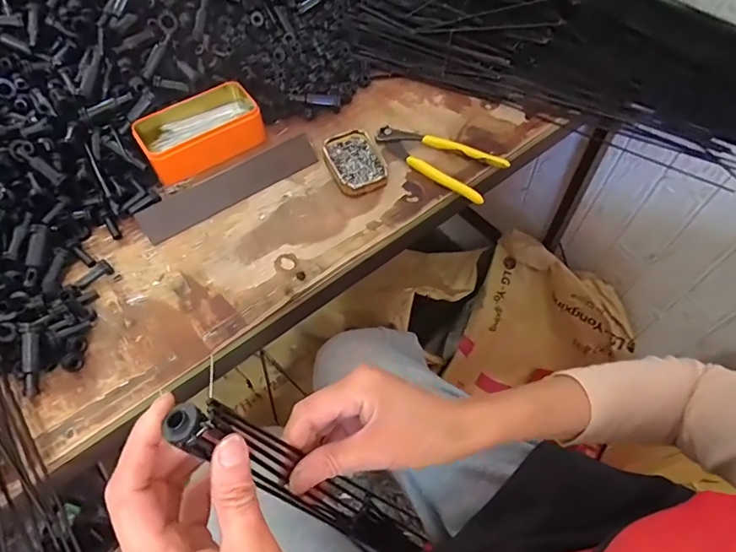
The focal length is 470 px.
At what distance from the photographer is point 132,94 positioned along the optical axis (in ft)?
1.822

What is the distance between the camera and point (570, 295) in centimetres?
98.6

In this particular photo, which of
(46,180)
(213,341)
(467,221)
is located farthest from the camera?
(467,221)

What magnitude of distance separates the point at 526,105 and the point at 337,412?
47.9cm

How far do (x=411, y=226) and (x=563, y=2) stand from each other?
0.360 meters

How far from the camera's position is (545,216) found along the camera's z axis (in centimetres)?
100.2

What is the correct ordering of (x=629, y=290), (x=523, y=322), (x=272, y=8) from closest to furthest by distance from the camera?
(x=272, y=8) → (x=629, y=290) → (x=523, y=322)

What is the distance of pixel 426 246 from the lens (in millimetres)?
1325

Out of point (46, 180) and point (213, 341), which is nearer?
point (213, 341)

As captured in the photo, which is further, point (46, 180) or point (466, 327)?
point (466, 327)

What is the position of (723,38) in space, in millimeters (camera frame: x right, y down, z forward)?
(374, -250, 499)

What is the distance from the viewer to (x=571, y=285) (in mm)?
973

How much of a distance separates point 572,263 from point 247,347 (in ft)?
2.663

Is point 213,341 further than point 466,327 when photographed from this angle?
No

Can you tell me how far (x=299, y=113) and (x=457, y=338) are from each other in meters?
0.626

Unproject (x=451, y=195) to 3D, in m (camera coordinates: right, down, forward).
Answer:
(0.096, -0.092, 0.544)

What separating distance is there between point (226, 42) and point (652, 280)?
824 millimetres

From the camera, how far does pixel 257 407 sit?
1144 millimetres

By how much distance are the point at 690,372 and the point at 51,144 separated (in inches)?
26.98

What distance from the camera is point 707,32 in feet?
1.688

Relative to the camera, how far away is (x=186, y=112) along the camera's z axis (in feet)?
2.000

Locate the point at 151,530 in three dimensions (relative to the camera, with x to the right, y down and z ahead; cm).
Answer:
(-9.6, 11.3, 21.0)

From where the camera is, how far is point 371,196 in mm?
554
